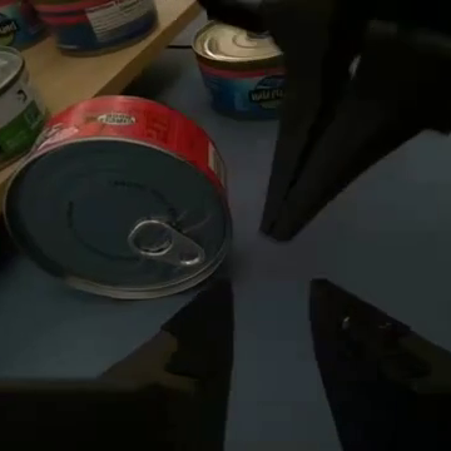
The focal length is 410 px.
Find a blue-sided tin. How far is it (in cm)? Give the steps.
Pixel: (95, 25)
Endpoints: (50, 27), (153, 27)
Size in pixels = 153 - 50 = 103 px
Actual size ~ 6.8 cm
Distance from the camera = focal length * actual size / size in pixels = 410 * 6.8 / 103 = 27.1 cm
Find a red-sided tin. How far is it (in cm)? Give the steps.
Pixel: (118, 218)
Endpoints: (38, 145), (222, 259)
Size in pixels = sqrt((222 - 38)**2 + (259 - 145)**2) = 216 px
Actual size ~ 8.3 cm
Distance from the camera = focal length * actual size / size in pixels = 410 * 8.3 / 216 = 15.8 cm
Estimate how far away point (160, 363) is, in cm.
6.2
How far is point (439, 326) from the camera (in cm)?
15.9
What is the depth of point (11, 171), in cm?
20.0
